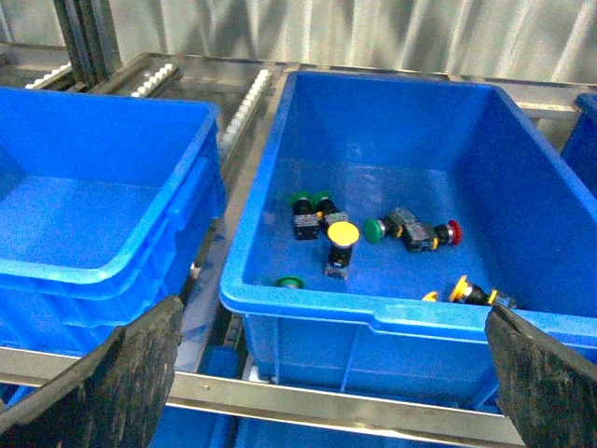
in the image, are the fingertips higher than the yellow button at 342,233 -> no
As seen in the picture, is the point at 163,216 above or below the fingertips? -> above
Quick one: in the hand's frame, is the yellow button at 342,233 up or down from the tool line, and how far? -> down 17.7cm
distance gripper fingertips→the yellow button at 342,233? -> ~38.5cm
